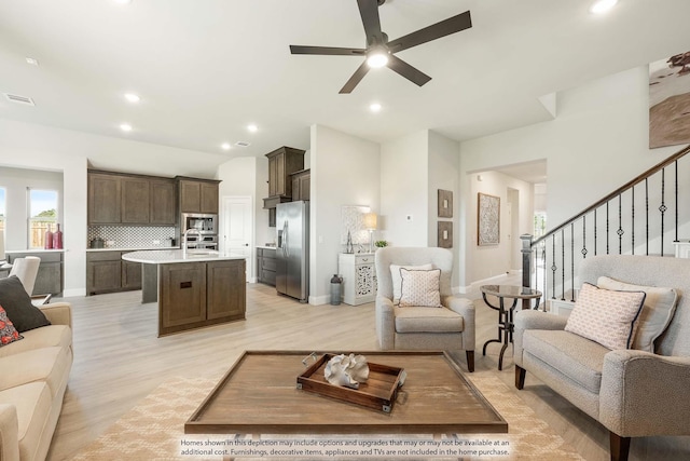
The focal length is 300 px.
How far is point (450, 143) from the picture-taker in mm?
5805

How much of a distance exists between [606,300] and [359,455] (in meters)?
1.83

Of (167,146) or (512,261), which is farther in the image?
(512,261)

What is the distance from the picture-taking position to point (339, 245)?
5.33 m

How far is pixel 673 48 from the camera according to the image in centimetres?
293

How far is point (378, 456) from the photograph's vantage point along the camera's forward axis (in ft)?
5.15

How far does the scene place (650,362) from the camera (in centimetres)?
146

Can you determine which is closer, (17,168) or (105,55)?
(105,55)

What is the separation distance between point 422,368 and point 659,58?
4.14 m

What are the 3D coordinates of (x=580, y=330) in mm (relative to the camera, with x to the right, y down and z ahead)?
(1615, 687, 2029)

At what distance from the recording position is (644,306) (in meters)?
1.84

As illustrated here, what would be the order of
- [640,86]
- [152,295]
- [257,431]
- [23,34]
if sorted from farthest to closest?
[152,295] → [640,86] → [23,34] → [257,431]

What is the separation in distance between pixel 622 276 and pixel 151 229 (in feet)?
25.9

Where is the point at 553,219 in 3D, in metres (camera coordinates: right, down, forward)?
(3.34, -0.17, 4.75)

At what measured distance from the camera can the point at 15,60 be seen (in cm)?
308

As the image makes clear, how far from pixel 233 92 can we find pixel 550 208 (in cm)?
505

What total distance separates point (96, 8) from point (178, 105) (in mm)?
1895

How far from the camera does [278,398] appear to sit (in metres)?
1.37

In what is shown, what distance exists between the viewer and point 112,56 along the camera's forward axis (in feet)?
9.80

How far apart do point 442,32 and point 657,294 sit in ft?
7.21

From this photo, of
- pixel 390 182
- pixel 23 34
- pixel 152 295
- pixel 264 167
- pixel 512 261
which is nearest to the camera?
pixel 23 34

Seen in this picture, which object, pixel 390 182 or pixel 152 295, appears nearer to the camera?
pixel 152 295

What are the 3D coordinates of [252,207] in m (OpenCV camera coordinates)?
(-2.18, -0.54, 7.01)
